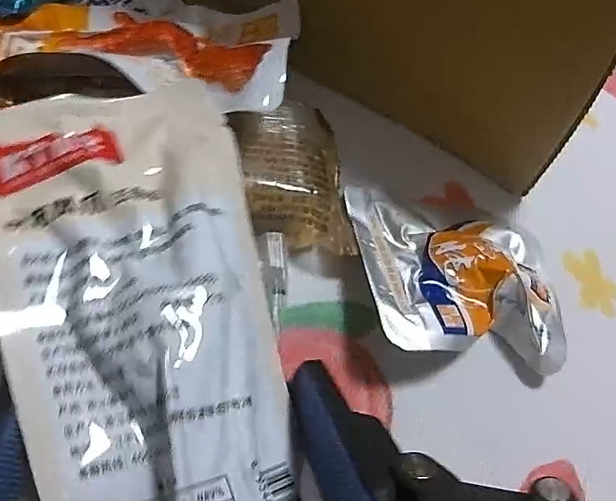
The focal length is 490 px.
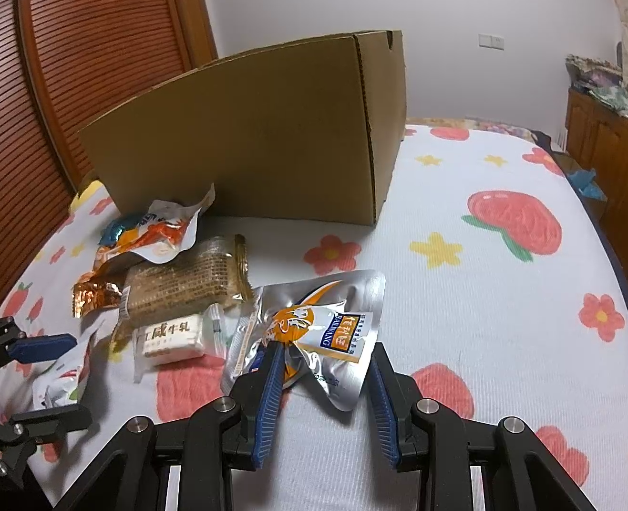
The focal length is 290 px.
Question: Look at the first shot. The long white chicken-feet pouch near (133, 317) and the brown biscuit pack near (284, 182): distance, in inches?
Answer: around 2.5 in

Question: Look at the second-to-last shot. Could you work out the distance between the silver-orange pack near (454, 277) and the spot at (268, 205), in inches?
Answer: around 2.3 in

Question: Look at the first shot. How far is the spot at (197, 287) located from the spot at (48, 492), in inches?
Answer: around 1.9 in

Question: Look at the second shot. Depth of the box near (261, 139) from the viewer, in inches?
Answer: around 6.7 in

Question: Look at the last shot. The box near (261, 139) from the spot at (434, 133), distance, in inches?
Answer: around 8.9 in

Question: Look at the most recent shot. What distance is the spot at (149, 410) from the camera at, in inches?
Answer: around 4.7 in

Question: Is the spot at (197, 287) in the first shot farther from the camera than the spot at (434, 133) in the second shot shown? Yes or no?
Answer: no

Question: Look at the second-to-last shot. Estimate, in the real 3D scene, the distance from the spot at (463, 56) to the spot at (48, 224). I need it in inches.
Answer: around 5.7 in

